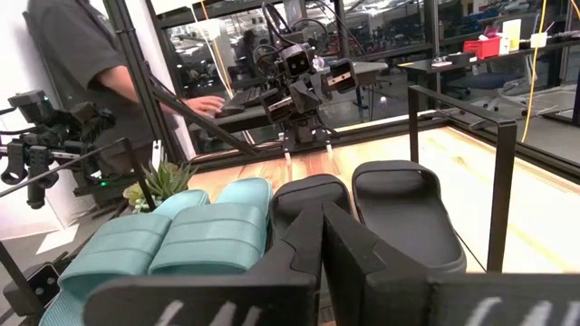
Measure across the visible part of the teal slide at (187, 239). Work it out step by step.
True size ≈ 20.9 cm
Opposite edges: (59, 282), (266, 214)
Size in the image = √((266 − 59)² + (282 − 214)²) = 218 px
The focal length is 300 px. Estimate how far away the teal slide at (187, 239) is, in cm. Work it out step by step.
Depth = focal length × true size ÷ size in the image = 300 × 20.9 ÷ 218 = 28.8 cm
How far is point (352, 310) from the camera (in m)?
0.068
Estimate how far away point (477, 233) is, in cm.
35.8
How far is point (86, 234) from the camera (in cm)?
261.8
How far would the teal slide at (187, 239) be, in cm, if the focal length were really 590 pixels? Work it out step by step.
Depth = focal length × true size ÷ size in the image = 590 × 20.9 ÷ 218 = 56.6 cm
